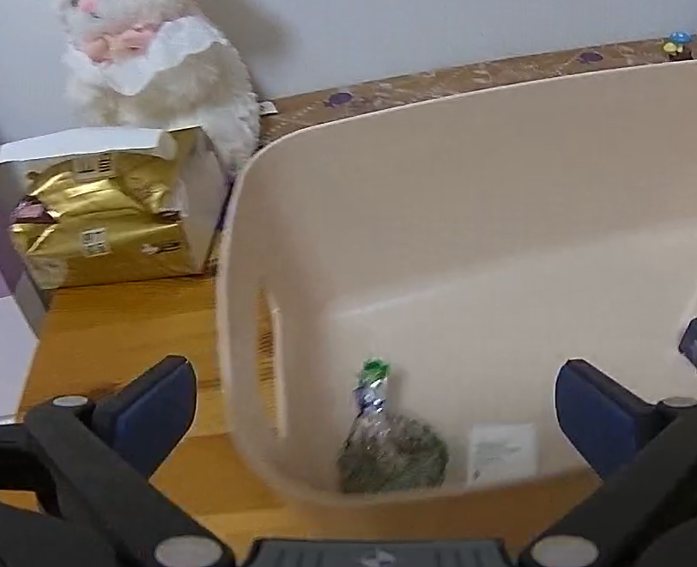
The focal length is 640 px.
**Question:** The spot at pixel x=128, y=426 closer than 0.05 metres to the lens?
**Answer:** no

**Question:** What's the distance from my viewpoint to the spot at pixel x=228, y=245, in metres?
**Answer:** 0.245 metres

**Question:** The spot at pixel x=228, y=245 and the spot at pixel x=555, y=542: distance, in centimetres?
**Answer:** 19.8 centimetres

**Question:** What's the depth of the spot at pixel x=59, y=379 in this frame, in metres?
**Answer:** 0.373 metres

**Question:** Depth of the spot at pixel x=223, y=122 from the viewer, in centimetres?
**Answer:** 47.6 centimetres

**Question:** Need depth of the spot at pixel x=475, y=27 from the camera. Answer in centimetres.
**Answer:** 56.7 centimetres

